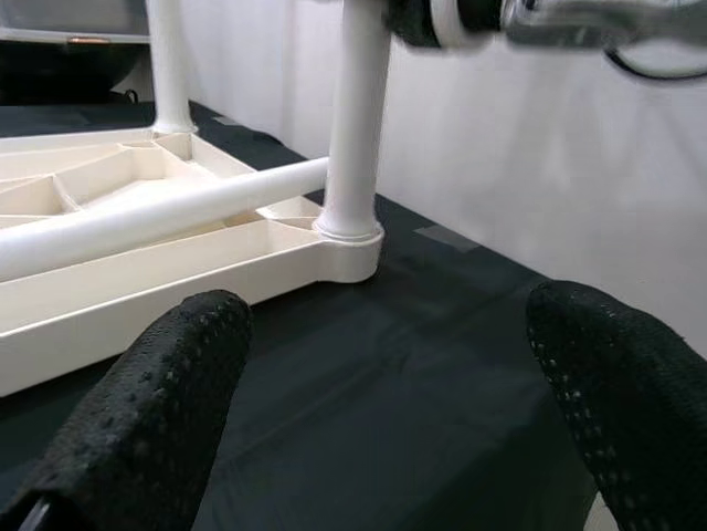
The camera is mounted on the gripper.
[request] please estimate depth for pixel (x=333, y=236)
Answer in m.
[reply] around 0.347 m
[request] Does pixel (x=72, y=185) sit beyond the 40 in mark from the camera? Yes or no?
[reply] no
